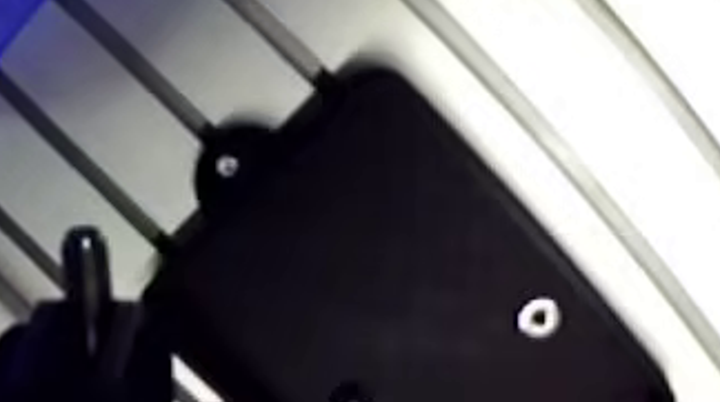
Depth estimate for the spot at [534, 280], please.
The spot at [534, 280] sits about 0.350 m away.
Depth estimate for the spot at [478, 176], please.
The spot at [478, 176] sits about 0.335 m away.
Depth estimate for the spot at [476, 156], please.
The spot at [476, 156] sits about 0.336 m away.
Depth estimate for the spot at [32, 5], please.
The spot at [32, 5] sits about 0.324 m away.
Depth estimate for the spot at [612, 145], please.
The spot at [612, 145] sits about 0.336 m away.
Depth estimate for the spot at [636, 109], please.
The spot at [636, 109] sits about 0.331 m away.
